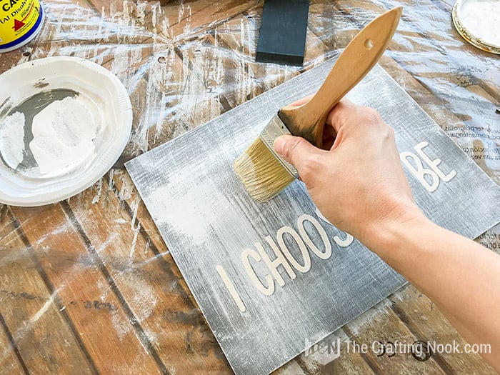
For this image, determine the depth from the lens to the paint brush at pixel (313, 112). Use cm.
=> 50cm
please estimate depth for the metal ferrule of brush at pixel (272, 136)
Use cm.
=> 54cm
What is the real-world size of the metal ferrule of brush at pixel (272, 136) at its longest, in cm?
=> 5cm
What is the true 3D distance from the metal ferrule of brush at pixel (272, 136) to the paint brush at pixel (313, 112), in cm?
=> 5cm
